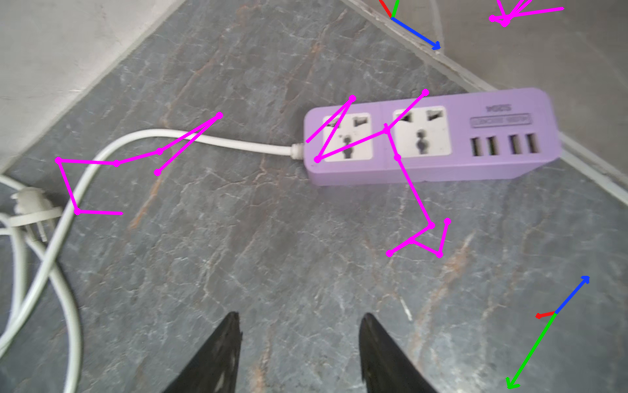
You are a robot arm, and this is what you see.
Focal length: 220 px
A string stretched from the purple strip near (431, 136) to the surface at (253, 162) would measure 14.3 centimetres.
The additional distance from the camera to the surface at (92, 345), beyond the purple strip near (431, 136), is 3.9 centimetres.
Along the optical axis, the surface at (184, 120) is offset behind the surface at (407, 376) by 16.3 centimetres.
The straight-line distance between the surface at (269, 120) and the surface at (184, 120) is 8.9 centimetres.
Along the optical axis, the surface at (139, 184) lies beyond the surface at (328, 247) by 4.2 centimetres.
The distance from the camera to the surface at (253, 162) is 20.1 centimetres.
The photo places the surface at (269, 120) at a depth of 20.7 centimetres.
